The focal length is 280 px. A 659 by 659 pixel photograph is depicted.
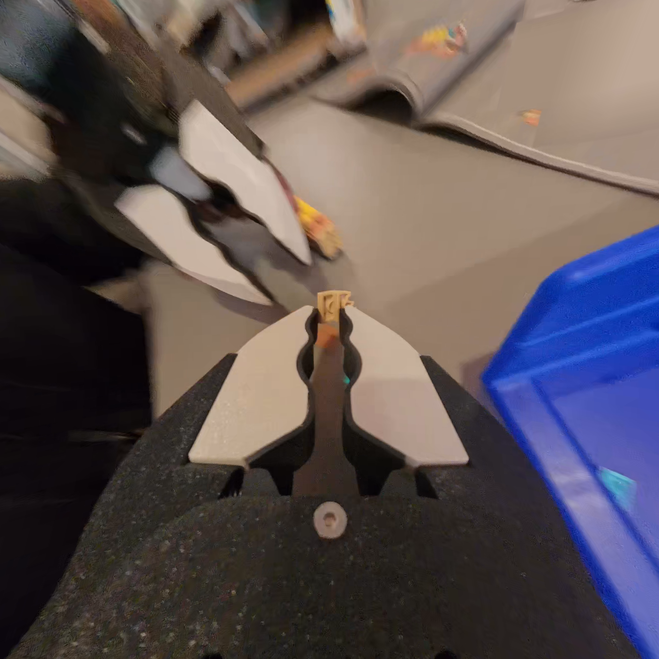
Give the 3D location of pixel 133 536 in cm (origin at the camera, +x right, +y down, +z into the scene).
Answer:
(-3.6, 3.8, 5.0)

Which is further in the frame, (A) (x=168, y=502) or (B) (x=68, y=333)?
(B) (x=68, y=333)

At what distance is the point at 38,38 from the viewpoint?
0.114 meters

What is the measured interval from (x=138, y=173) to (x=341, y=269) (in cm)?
13.5

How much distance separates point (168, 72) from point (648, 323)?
22.3cm

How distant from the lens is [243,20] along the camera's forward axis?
382mm

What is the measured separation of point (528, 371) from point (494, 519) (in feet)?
0.204

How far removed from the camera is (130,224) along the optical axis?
15.3 centimetres

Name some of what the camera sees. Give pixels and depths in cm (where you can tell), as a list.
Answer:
- open instruction booklet [499, 89]
- small yellow-and-brown build [321, 228]: 19.4 cm

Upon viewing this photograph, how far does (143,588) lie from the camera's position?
0.041m

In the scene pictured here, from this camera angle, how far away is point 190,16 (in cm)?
38.6

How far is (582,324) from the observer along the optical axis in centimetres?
7.5

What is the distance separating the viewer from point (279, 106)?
0.352m

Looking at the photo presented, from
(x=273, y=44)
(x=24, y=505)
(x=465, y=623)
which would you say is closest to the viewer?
(x=465, y=623)

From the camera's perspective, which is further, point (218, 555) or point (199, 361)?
point (199, 361)

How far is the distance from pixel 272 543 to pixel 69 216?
350 mm

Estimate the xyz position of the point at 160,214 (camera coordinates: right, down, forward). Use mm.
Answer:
(-93, -64, 152)

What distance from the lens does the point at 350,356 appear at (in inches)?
4.03
